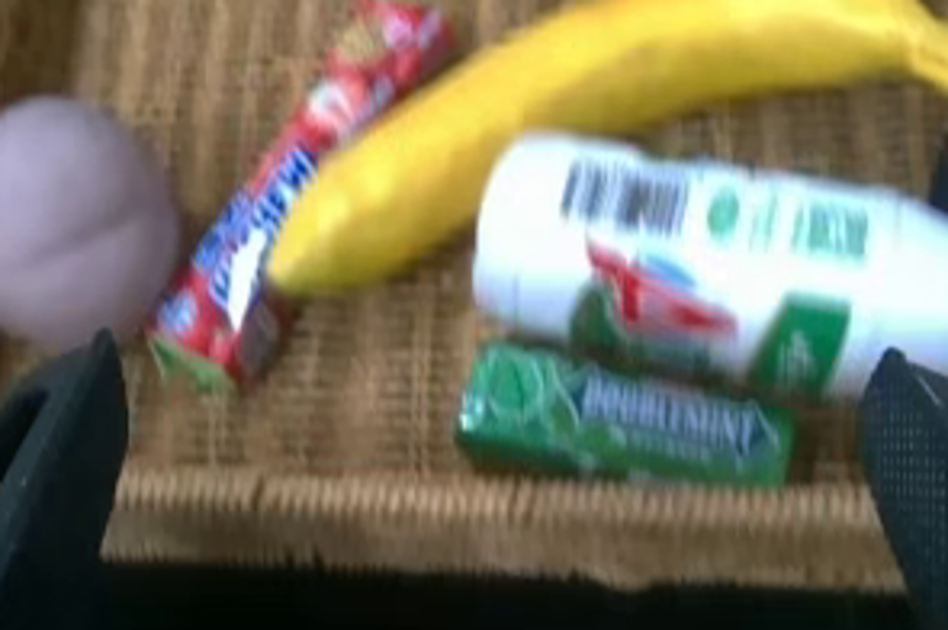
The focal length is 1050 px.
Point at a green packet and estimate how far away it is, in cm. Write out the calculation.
Position in the image: (631, 413)
Edges: (465, 397), (791, 452)
Size in pixels = sqrt((791 - 465)^2 + (452 - 397)^2) = 331 px
Physical size: about 8.2 cm
Depth = focal length * physical size / size in pixels = 1050 * 8.2 / 331 = 26.0 cm
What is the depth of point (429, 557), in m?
0.27
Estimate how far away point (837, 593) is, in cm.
26.4
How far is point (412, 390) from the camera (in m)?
0.29
